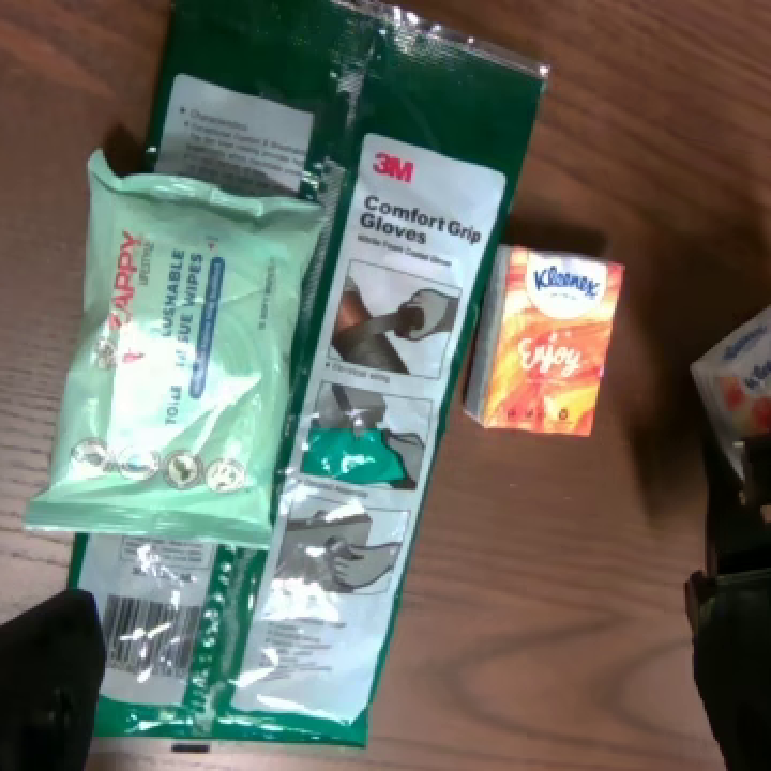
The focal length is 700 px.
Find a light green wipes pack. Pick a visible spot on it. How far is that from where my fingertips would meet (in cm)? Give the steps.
Where the fingertips would meet: at (390, 633), depth ~ 9.5 cm
Light green wipes pack: at (198, 255), depth ~ 22.6 cm
Forward = object depth - fingertip depth = 22.6 - 9.5 = 13.1 cm
Right of the fingertips ~ -6.4 cm
Down from the fingertips ~ -7.6 cm
Total distance = sqrt(forward**2 + right**2 + down**2) = sqrt(13.1**2 + (-6.4)**2 + (-7.6)**2) = 16.4 cm
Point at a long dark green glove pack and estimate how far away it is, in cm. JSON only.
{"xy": [335, 106], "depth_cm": 25.0}
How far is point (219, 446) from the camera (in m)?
0.246
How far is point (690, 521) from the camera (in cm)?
35.6
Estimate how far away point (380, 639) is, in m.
0.301
